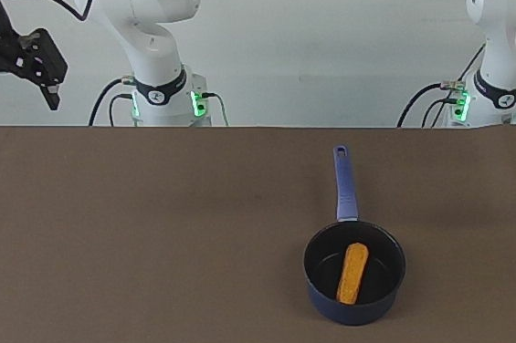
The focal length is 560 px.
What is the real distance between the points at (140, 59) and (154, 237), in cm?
42.7
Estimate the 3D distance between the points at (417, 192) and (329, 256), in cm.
24.8
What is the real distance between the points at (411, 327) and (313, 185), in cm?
35.8
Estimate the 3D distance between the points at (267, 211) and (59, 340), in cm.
43.2
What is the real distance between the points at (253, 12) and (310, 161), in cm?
77.8
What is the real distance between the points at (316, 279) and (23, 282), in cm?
52.2
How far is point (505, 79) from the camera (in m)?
1.270
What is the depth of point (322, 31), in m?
1.776
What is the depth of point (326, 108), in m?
2.044
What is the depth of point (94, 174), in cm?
115.1
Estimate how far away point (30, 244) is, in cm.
104.7
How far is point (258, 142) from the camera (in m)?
1.217
